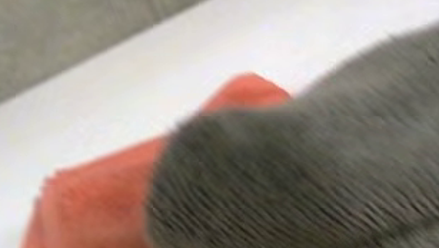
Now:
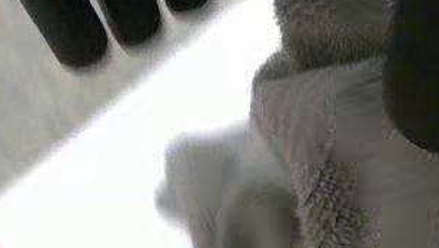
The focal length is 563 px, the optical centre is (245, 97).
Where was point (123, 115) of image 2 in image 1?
out of view
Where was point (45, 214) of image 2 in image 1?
out of view
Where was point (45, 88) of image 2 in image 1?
out of view
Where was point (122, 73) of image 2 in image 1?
out of view
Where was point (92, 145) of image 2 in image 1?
out of view
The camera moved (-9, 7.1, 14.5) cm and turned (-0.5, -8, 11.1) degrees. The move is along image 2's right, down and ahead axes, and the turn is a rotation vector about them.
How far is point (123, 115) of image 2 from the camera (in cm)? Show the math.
Same point in image 1: out of view, so can't triangulate
Estimated depth ≈ 53.0 cm
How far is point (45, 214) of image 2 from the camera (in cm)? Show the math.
Same point in image 1: out of view, so can't triangulate
Estimated depth ≈ 44.8 cm
